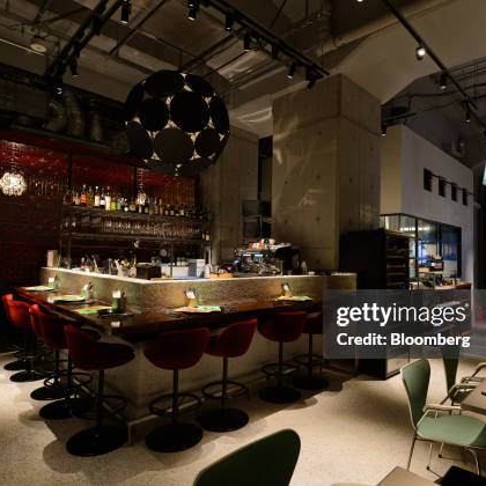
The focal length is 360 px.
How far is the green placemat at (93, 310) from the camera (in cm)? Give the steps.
Opposite edges: (75, 310), (111, 308)
Real size ≈ 32.3 cm
Size in pixels = √((111 − 75)² + (310 − 308)²) = 36 px
Depth = focal length × real size ÷ size in pixels = 360 × 32.3 ÷ 36 = 323.0 cm
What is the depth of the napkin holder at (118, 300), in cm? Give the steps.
Opposite edges: (119, 290), (119, 313)
Real size ≈ 20.6 cm
Size in pixels = 313 − 290 = 23 px
Depth = focal length × real size ÷ size in pixels = 360 × 20.6 ÷ 23 = 322.4 cm
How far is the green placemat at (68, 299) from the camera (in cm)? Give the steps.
Opposite edges: (51, 299), (85, 299)
Real size ≈ 36.6 cm
Size in pixels = 85 − 51 = 34 px
Depth = focal length × real size ÷ size in pixels = 360 × 36.6 ÷ 34 = 387.5 cm
